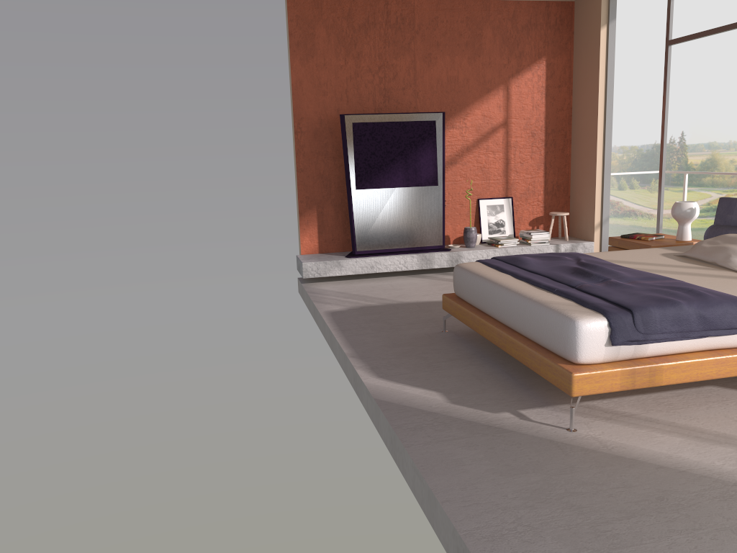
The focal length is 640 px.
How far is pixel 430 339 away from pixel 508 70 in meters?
4.27

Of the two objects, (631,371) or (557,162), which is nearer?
(631,371)

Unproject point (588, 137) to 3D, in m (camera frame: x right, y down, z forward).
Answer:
(2.65, -1.68, 7.68)

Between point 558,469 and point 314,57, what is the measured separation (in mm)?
5662

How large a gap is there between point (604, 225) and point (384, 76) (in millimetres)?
3161

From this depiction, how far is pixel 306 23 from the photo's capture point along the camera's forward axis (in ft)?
23.3

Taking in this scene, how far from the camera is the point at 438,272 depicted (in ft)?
24.9

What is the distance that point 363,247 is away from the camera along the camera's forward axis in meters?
7.21

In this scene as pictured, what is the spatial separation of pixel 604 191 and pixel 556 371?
4.90m

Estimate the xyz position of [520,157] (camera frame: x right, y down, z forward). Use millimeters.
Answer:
(1885, -1482, 7943)

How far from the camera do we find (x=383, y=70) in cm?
739

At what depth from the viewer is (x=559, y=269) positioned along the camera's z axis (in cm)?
433

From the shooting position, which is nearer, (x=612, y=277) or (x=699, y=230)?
(x=612, y=277)

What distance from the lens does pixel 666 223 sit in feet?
74.6

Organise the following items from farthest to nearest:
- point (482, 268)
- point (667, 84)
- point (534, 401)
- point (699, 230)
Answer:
point (699, 230), point (667, 84), point (482, 268), point (534, 401)

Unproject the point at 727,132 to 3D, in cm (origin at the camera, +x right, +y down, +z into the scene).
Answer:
(1203, -484, 2140)

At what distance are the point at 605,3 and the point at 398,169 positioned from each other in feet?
9.88

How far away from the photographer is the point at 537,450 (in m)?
3.04

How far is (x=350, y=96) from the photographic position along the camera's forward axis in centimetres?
736

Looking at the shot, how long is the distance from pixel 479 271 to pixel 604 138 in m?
3.89

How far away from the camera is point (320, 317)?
229 inches

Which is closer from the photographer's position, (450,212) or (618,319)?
(618,319)

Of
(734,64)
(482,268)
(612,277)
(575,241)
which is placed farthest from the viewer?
(734,64)
